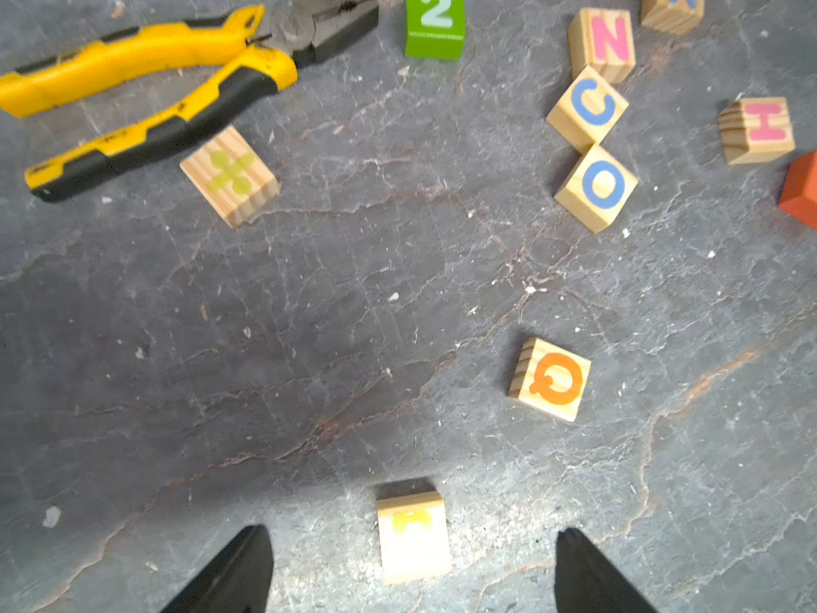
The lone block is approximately 1.2in in width.
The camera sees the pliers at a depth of 6.9in.
